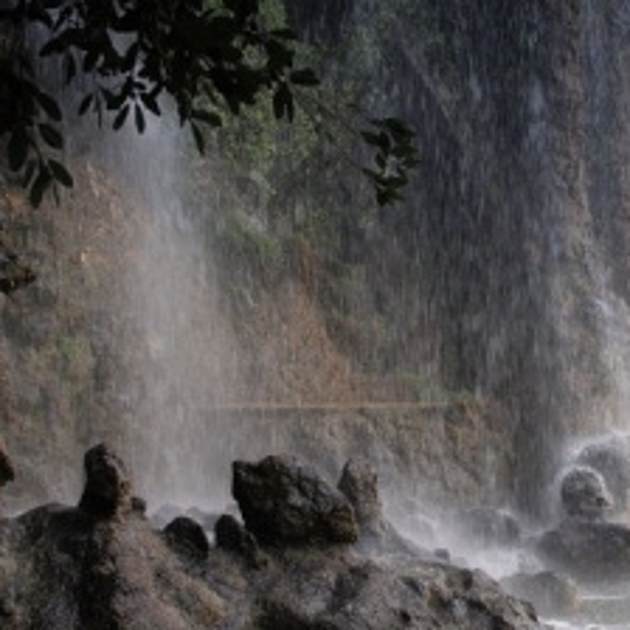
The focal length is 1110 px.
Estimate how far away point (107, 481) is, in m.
4.273
